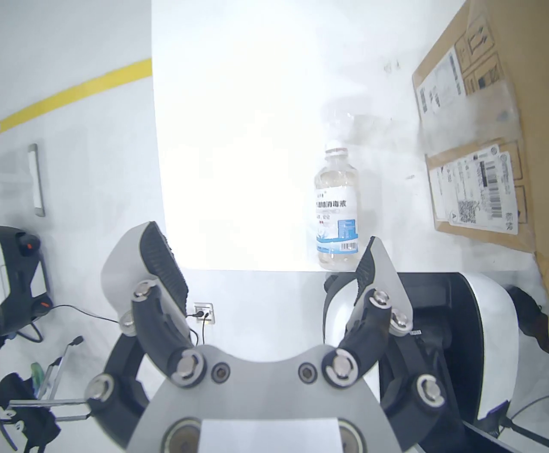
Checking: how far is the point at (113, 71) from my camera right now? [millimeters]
Somewhere near 1055 mm.

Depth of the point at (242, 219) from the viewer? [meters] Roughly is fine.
It's about 0.36 m away.

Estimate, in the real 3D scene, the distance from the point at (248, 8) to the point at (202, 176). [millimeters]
Approximately 289 mm.

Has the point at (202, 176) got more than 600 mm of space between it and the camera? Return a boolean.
False

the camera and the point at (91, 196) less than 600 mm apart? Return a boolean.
False

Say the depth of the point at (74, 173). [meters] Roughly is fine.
Estimated at 1.19 m.

